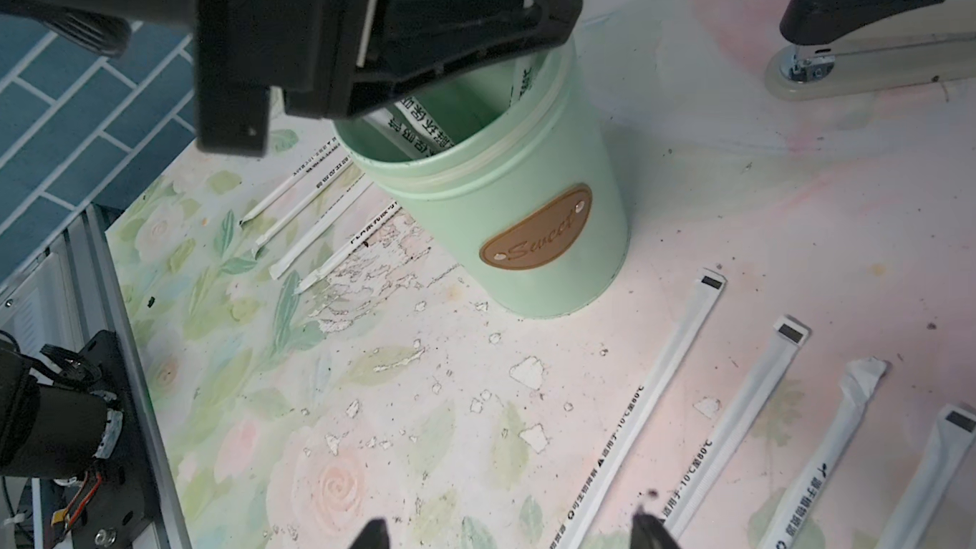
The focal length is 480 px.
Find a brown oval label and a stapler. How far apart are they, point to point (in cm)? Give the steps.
Brown oval label: at (545, 233), depth ≈ 23.5 cm
Stapler: at (879, 24), depth ≈ 25.0 cm
Offset in the image plane ≈ 20.2 cm
Depth offset = 25.0 − 23.5 = 1.5 cm
Straight-line distance = √(offset in the image plane² + depth offset²) = √(20.2² + 1.5²) = 20.3 cm
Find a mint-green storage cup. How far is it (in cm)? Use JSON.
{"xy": [516, 195], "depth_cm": 21.0}
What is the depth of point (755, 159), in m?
0.293
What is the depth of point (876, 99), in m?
0.280
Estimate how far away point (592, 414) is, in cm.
26.9
